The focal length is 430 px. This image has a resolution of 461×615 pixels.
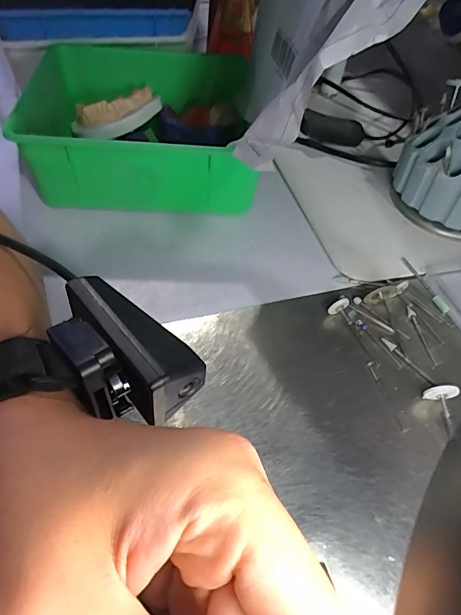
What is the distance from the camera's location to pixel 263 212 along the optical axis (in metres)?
0.312

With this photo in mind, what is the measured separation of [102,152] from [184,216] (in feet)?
0.266

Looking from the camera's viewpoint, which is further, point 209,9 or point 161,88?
point 209,9

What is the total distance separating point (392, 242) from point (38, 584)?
1.172 feet

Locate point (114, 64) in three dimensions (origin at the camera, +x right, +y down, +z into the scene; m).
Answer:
(-0.103, -0.215, 0.391)

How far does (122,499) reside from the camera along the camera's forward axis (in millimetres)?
107

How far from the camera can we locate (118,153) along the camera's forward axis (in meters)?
0.278

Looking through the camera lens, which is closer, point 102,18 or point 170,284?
point 170,284

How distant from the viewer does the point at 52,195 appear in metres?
0.317

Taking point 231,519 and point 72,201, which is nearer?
point 231,519

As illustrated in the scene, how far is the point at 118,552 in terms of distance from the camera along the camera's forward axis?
0.346 ft

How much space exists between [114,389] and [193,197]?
197mm

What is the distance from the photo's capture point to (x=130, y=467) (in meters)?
0.112

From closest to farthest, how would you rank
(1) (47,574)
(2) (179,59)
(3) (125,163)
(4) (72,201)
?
1. (1) (47,574)
2. (3) (125,163)
3. (4) (72,201)
4. (2) (179,59)

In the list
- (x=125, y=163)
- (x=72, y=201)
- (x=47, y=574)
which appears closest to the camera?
(x=47, y=574)

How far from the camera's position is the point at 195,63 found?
0.366 metres

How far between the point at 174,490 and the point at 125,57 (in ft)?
1.294

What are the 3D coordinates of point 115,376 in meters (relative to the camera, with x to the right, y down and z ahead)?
(-0.045, 0.027, 0.166)

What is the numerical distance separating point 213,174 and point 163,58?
0.143 metres

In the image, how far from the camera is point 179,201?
0.330 m

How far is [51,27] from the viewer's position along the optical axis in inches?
14.47

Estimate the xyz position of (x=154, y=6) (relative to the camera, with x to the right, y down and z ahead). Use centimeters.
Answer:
(-6.6, -25.8, 38.3)

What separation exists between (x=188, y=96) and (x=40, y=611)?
15.47 inches
